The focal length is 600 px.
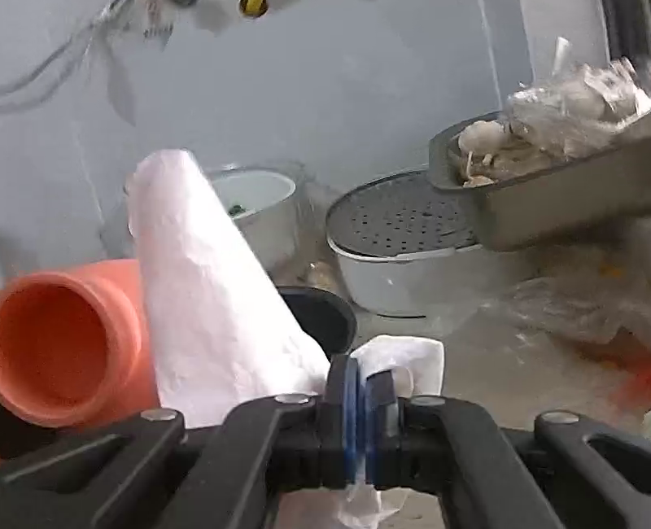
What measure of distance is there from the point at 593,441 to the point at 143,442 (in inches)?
2.56

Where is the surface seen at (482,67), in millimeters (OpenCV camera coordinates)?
(217, -274, 801)

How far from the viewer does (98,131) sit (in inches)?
31.16

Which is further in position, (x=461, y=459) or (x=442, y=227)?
(x=442, y=227)

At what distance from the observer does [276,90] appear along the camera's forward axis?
0.796m

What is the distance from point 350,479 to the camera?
9.8cm

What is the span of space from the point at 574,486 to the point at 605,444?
11mm

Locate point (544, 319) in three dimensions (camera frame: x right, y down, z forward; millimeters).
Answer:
(183, 47, 490)

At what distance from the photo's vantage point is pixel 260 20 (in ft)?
2.481

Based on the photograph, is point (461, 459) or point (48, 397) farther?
point (48, 397)

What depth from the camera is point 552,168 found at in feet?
1.573

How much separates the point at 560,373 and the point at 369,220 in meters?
0.324

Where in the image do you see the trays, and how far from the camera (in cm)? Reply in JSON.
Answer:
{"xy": [610, 190], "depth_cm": 49.8}

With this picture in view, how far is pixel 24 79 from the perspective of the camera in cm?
74.9

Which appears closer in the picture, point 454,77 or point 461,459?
point 461,459

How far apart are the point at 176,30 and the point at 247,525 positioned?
78.5 cm

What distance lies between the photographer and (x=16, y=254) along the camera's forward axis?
0.849 metres

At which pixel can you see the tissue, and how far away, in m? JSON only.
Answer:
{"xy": [211, 303], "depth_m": 0.129}

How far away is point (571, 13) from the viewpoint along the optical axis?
2.119ft
